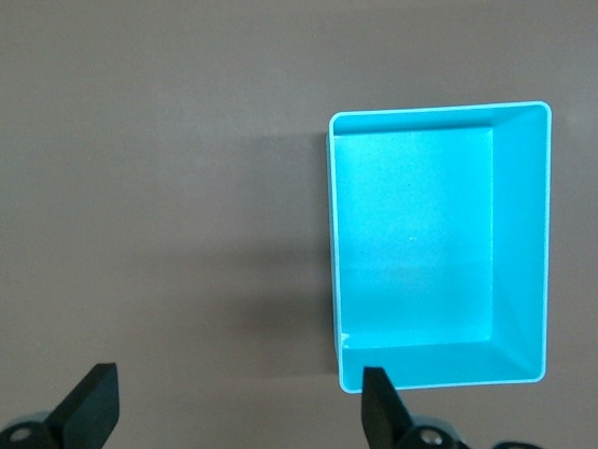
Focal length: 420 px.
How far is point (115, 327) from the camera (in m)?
0.581
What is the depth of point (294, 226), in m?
0.564
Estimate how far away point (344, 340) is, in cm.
58.1
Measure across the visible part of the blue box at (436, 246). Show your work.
Real size ~ 24.1 cm
Endpoints: (331, 250), (547, 243)
Size in pixels = sqrt((547 - 331)**2 + (250 - 243)**2) = 216 px
